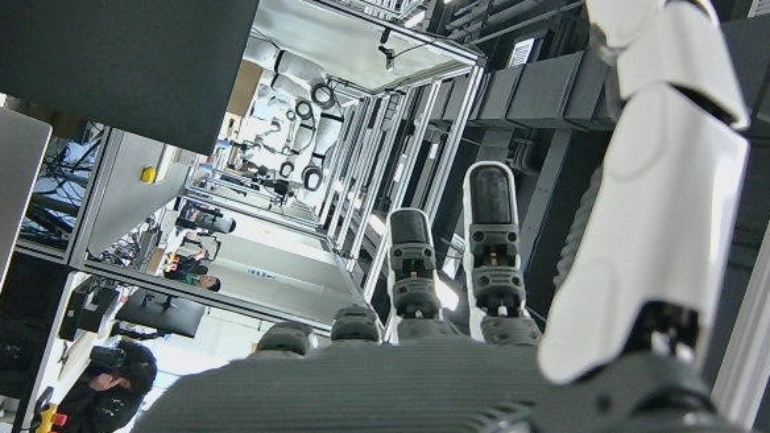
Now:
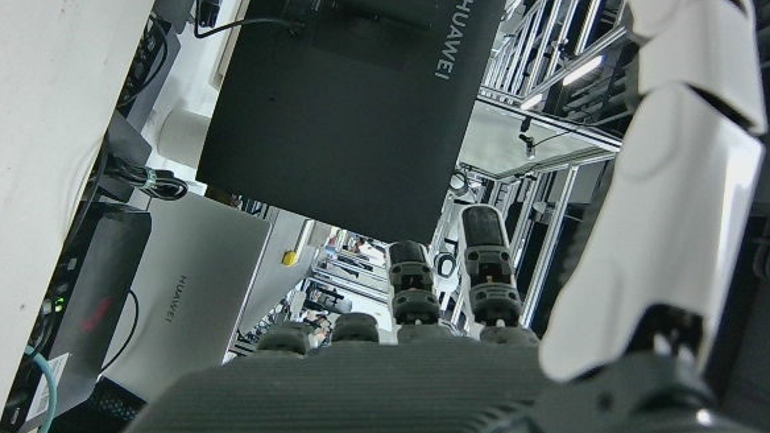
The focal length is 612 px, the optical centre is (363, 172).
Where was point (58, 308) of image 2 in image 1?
out of view
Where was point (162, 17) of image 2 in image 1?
out of view
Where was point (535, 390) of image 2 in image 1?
on the gripper
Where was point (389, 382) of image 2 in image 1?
on the gripper
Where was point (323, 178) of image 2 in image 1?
[93, 73]
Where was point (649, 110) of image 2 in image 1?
on the gripper
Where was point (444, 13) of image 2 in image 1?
out of view
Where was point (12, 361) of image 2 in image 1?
out of view
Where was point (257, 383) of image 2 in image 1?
on the gripper
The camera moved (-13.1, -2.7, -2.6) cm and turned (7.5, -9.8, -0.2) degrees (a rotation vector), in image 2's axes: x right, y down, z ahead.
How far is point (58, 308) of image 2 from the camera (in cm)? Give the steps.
In image 1: out of view, so can't triangulate
Depth ≈ 67.2 cm
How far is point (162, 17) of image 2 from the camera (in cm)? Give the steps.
In image 1: out of view, so can't triangulate
Depth ≈ 77.6 cm
